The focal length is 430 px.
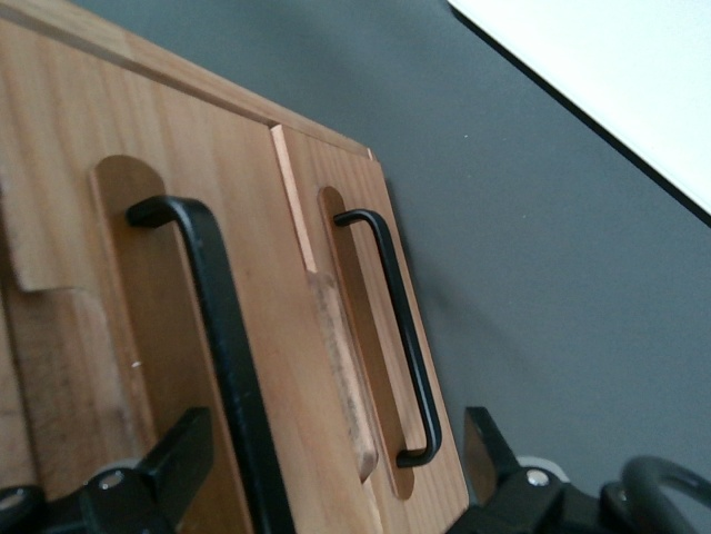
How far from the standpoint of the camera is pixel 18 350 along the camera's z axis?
11.7cm

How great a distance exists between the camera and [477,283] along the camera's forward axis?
0.374 meters

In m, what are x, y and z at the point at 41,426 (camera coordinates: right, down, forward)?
(-0.088, 0.044, 0.117)

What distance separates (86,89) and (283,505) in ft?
0.550

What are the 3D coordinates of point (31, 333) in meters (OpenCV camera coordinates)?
(-0.094, 0.019, 0.121)

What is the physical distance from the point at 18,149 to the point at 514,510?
0.553ft

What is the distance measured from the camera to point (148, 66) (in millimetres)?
191

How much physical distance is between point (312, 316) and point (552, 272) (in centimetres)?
21.2

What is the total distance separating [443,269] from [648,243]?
0.158m

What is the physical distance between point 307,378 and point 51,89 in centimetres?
16.4

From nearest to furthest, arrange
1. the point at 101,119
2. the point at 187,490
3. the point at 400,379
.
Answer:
the point at 187,490 → the point at 101,119 → the point at 400,379

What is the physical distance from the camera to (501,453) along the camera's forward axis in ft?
0.360

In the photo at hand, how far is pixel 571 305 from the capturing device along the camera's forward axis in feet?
1.128

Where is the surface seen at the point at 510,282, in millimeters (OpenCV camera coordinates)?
(127, 12, 363)

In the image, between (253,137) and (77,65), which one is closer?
(77,65)

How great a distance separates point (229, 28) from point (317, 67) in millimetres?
128

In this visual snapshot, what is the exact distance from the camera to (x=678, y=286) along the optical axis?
31.2 cm

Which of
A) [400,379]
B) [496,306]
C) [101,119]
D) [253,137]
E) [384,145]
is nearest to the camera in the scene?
[101,119]

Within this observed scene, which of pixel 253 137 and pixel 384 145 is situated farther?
pixel 384 145

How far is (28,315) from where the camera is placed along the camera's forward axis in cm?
12.2

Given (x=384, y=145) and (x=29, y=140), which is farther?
(x=384, y=145)

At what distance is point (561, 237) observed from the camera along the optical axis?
34.5 cm

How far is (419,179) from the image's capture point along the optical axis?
15.38 inches
